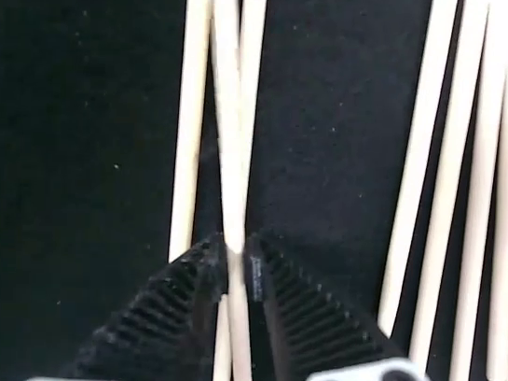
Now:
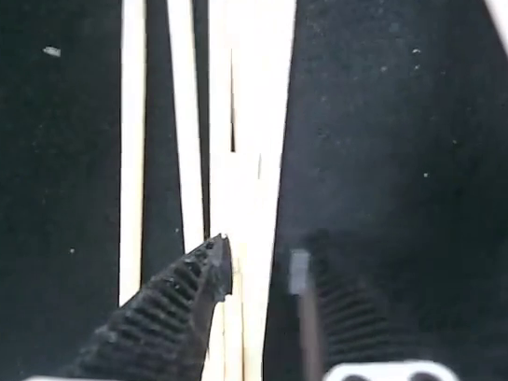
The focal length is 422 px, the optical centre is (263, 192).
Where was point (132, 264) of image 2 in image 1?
[183, 184]
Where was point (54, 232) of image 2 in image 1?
[97, 145]
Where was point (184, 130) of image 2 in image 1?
[246, 25]
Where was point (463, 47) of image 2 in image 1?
out of view
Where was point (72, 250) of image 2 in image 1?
[116, 166]
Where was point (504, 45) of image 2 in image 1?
out of view
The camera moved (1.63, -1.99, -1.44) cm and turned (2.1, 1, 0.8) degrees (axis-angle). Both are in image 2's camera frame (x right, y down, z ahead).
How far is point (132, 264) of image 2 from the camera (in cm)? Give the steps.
In image 1: (183, 184)
Lens distortion: small
With the camera's turn undone = (183, 184) rotated by (-2.1, -1, -0.8) degrees = (175, 201)
Parallax in y = 201 − 264 = -63 px
Pixels from centre = 201 − 192 = 9 px
Depth = (focal length × move down − pixels from centre × move ahead) / parallax = (422 × (-1.99) − 9 × (-1.44)) / (-63) = (-839.78 − (-12.96)) / (-63) = -826.82 / (-63) = 13.1 cm
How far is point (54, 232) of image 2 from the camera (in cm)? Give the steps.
In image 1: (97, 145)
Lens distortion: small
With the camera's turn undone = (97, 145) rotated by (-2.1, -1, -0.8) degrees = (88, 163)
Parallax in y = 163 − 232 = -69 px
Pixels from centre = 163 − 192 = -29 px
Depth = (focal length × move down − pixels from centre × move ahead) / parallax = (422 × (-1.99) − (-29) × (-1.44)) / (-69) = (-839.78 − 41.76) / (-69) = -881.54 / (-69) = 12.8 cm
